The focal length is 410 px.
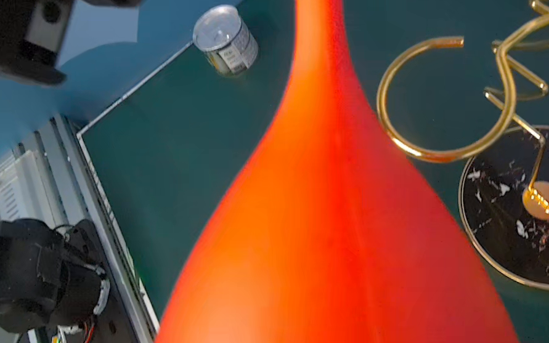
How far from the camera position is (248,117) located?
582mm

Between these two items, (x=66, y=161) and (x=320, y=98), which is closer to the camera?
(x=320, y=98)

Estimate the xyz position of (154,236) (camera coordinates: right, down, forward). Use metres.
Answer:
(-0.147, 0.074, 0.562)

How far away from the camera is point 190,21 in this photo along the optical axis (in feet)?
2.419

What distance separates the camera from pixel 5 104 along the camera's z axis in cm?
69.1

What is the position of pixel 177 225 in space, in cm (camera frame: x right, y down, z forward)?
(-11.8, 6.0, 55.5)

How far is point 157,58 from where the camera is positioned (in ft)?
2.478

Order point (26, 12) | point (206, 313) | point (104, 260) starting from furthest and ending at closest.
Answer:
point (104, 260)
point (26, 12)
point (206, 313)

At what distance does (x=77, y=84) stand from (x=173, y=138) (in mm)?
223

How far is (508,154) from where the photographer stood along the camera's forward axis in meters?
0.402

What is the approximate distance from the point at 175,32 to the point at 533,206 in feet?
2.016

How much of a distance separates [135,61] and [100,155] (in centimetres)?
17.5

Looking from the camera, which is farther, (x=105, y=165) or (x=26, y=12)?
(x=105, y=165)

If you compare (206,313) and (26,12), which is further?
(26,12)

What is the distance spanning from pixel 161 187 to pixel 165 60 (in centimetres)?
27.3

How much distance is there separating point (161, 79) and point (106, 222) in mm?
221

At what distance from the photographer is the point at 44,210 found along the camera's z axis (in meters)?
0.654

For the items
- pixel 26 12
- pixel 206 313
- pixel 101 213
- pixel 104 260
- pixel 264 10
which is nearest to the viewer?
pixel 206 313

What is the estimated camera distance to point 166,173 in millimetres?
597

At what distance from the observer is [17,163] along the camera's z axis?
0.724 m

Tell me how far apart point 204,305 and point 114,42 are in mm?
714

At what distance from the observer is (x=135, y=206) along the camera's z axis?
23.43 inches

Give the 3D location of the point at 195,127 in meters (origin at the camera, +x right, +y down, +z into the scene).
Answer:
(-0.108, -0.063, 0.612)
